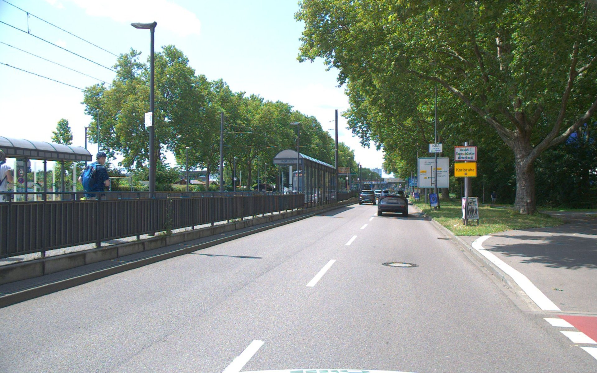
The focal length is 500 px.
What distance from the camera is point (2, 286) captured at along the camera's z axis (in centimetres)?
650

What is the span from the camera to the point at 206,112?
62769 mm

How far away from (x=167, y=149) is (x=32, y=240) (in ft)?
211

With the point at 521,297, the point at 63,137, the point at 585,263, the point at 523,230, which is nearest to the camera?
the point at 521,297

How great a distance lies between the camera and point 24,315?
225 inches

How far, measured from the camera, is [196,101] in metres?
63.6

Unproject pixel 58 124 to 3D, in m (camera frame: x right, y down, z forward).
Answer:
(-25.53, -5.86, 52.40)

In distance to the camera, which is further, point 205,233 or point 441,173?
point 441,173

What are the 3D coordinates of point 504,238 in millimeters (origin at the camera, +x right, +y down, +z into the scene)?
(6366, 1650, 15862)

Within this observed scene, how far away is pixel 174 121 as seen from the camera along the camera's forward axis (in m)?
68.2

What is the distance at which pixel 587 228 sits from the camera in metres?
22.0

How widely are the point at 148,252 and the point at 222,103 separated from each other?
69532 millimetres

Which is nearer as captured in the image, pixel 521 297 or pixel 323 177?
pixel 521 297

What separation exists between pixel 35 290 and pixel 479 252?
31.5ft

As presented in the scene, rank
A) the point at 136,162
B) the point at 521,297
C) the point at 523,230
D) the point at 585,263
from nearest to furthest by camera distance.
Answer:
the point at 521,297, the point at 585,263, the point at 523,230, the point at 136,162

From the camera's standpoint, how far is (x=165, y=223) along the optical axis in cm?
1159

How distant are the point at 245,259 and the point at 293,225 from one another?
10342mm

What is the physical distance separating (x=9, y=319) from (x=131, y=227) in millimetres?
4443

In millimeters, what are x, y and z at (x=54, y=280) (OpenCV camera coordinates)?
(-3576, 1325, 7211)

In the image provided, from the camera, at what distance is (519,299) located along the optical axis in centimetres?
768

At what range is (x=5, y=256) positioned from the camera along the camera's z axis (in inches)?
269

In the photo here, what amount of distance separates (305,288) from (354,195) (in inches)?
2236
